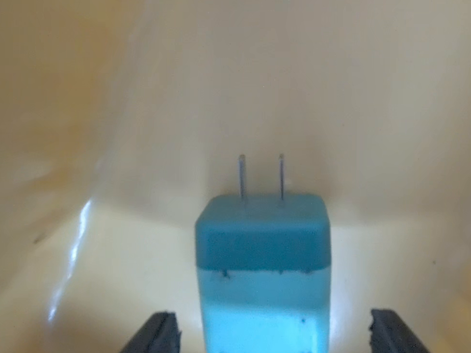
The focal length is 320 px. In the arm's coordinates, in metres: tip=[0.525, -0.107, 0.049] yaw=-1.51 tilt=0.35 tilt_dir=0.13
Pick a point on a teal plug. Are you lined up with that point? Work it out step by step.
Teal plug: pixel (264, 258)
Spot straight below the gripper: (273, 323)
Gap right in the picture ≈ -0.003 m
Gap up in the picture ≈ 0.019 m
Picture right, in the arm's axes = (cos(yaw), sin(yaw)) = (cos(-1.51), sin(-1.51)) = (0.061, -0.998)
Picture up, in the arm's axes = (-sin(yaw), cos(yaw)) = (0.998, 0.061)
Move = gap right × picture right + gap up × picture up = -0.003 × (0.061, -0.998) + 0.019 × (0.998, 0.061) = (0.019, 0.004) m
Goal = tip + move = (0.525, -0.107) + (0.019, 0.004) = (0.544, -0.103) m
Length of the move = √(0.019² + 0.004²) = 0.019 m
Lined up (within 0.02 m)? 0.019 < 0.02, so yes
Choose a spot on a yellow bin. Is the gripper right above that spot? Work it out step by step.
Yellow bin: pixel (312, 7)
Spot straight below the gripper: (273, 323)
Gap right in the picture ≈ 0.013 m
Gap up in the picture ≈ 0.090 m
Picture right, in the arm's axes = (cos(yaw), sin(yaw)) = (cos(-1.51), sin(-1.51)) = (0.061, -0.998)
Picture up, in the arm's axes = (-sin(yaw), cos(yaw)) = (0.998, 0.061)
Move = gap right × picture right + gap up × picture up = 0.013 × (0.061, -0.998) + 0.090 × (0.998, 0.061) = (0.091, -0.007) m
Goal = tip + move = (0.525, -0.107) + (0.091, -0.007) = (0.616, -0.114) m
Length of the move = √(0.091² + (-0.007)²) = 0.091 m
Lined up (within 0.02 m)? 0.091 ≥ 0.02, so no
